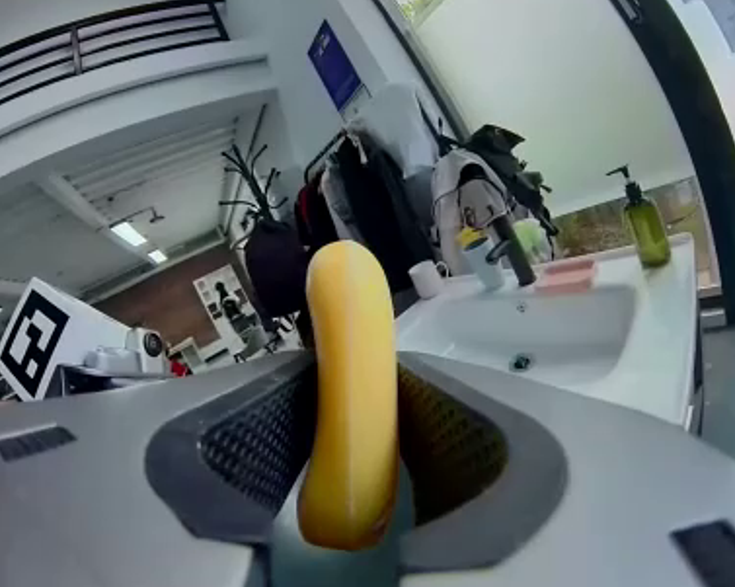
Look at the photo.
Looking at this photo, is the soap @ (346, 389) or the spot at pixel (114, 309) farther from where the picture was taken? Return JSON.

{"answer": "spot at pixel (114, 309)"}

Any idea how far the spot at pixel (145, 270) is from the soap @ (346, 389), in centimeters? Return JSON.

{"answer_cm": 573}

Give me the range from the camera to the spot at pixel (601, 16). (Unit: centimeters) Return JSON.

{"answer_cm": 59}

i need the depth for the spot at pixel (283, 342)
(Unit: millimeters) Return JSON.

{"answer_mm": 4104}

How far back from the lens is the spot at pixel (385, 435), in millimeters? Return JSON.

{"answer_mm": 94}

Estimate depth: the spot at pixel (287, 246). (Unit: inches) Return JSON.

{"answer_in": 50}

